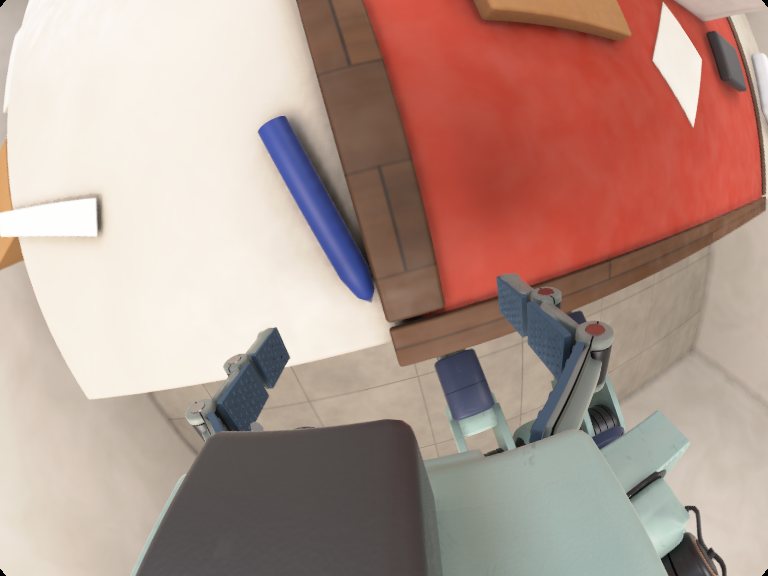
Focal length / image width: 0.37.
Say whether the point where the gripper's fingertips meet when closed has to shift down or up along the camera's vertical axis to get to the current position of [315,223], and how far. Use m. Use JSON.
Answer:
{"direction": "up", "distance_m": 0.065}

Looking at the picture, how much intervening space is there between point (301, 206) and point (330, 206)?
0.068 ft

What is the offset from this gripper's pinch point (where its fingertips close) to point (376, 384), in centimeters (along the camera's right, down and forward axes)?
(-3.4, 39.4, 101.1)

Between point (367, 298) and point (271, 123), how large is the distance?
15.0 cm

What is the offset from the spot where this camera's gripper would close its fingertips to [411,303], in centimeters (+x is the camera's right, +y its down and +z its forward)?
(2.0, -0.8, 5.2)

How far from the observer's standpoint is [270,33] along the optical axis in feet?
0.513

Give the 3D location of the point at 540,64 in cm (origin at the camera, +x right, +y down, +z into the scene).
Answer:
(13.5, -19.3, 16.8)

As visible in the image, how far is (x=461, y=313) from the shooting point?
0.230 meters

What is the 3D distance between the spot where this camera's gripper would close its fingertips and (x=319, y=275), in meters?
0.086

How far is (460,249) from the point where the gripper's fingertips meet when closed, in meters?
0.091

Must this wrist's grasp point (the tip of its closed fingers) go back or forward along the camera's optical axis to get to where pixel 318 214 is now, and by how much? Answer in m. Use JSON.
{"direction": "forward", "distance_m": 0.021}

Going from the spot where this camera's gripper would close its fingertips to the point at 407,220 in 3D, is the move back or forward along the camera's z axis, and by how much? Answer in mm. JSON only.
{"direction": "forward", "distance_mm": 30}

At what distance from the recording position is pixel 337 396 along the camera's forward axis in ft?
3.909

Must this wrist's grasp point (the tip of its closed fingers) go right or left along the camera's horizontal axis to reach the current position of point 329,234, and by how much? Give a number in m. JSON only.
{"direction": "left", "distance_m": 0.040}

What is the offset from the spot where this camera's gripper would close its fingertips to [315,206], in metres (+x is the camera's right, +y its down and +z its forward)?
(-0.049, -0.076, 0.019)

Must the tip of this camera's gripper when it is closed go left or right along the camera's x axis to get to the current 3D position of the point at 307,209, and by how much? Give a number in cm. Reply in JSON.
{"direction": "left", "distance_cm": 5.5}

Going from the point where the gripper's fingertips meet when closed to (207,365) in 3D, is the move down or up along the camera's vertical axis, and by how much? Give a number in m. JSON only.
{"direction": "down", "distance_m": 0.061}

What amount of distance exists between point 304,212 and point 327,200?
0.019 metres

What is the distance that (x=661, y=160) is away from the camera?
0.199 metres

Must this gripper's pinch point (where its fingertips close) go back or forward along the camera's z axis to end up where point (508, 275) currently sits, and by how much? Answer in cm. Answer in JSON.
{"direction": "back", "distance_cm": 1.8}
